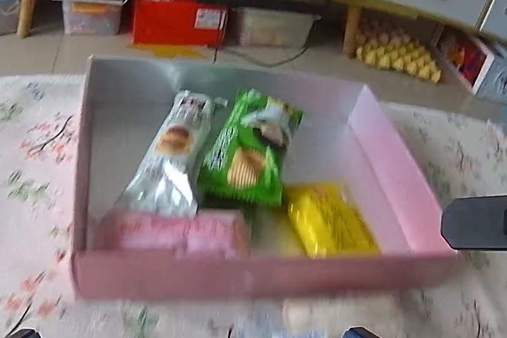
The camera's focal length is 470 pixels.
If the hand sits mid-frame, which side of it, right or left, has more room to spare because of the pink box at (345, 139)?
left
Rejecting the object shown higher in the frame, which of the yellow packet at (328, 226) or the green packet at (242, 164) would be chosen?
the yellow packet
